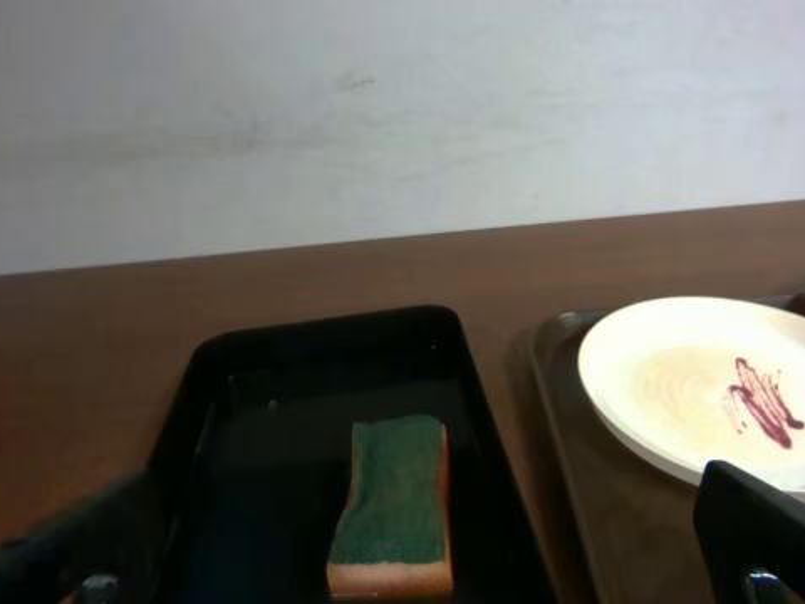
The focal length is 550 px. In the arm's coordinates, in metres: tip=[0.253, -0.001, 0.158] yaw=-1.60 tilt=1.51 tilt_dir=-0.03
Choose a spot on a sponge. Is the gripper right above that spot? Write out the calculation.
Sponge: at (394, 502)
Spot straight below the gripper: below the image
Gap right in the image ≈ -0.026 m
Gap up in the image ≈ 0.118 m
Image right, in the arm's axes = (cos(yaw), sin(yaw)) = (cos(-1.60), sin(-1.60)) = (-0.029, -1.000)
Image up, in the arm's axes = (-sin(yaw), cos(yaw)) = (1.000, -0.029)
Move = gap right × image right + gap up × image up = -0.026 × (-0.029, -1.000) + 0.118 × (1.000, -0.029) = (0.119, 0.023) m
New position = tip + move = (0.253, -0.001) + (0.119, 0.023) = (0.372, 0.022) m
Length of the move = √(0.119² + 0.023²) = 0.121 m
Lined up (within 0.02 m)? 0.121 ≥ 0.02, so no
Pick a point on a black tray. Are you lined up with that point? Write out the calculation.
Black tray: at (329, 336)
Spot straight below the gripper: below the image
Gap right in the image ≈ -0.083 m
Gap up in the image ≈ 0.268 m
Image right, in the arm's axes = (cos(yaw), sin(yaw)) = (cos(-1.60), sin(-1.60)) = (-0.029, -1.000)
Image up, in the arm's axes = (-sin(yaw), cos(yaw)) = (1.000, -0.029)
Move = gap right × image right + gap up × image up = -0.083 × (-0.029, -1.000) + 0.268 × (1.000, -0.029) = (0.270, 0.075) m
New position = tip + move = (0.253, -0.001) + (0.270, 0.075) = (0.523, 0.074) m
Length of the move = √(0.270² + 0.075²) = 0.280 m
Lined up (within 0.02 m)? 0.280 ≥ 0.02, so no
